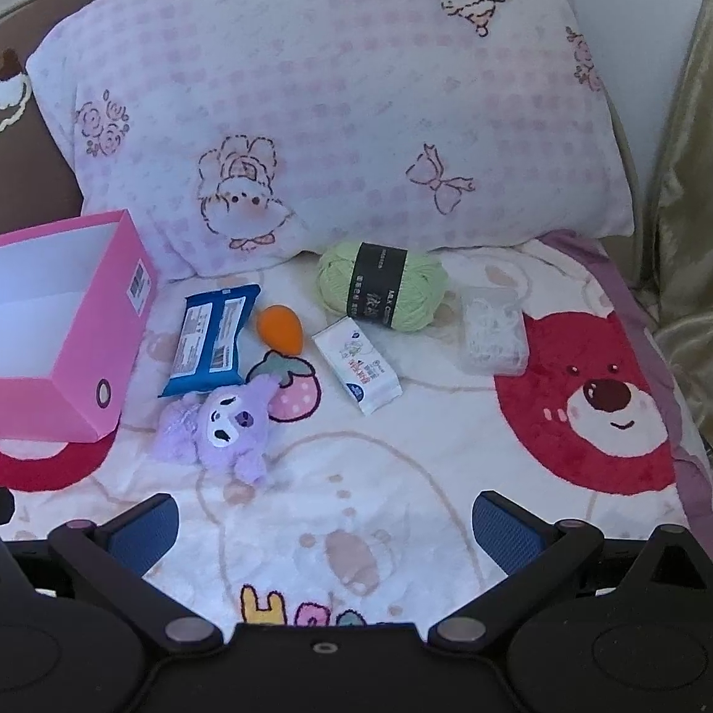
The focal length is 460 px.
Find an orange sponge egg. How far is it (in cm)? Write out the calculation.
Location: (279, 326)
Opposite edges: (279, 305), (279, 352)
Span in the image = 352 - 305 = 47 px
Real span ≈ 4.4 cm
Depth = focal length × real span / span in the image = 460 × 4.4 / 47 = 43.1 cm
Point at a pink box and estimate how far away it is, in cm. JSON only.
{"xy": [21, 337], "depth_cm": 45.8}
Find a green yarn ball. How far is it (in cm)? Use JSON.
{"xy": [423, 278], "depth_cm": 39.4}
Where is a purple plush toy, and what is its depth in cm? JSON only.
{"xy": [221, 432], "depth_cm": 36.1}
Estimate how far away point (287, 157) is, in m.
0.430
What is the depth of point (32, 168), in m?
0.455
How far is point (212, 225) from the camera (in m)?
0.451
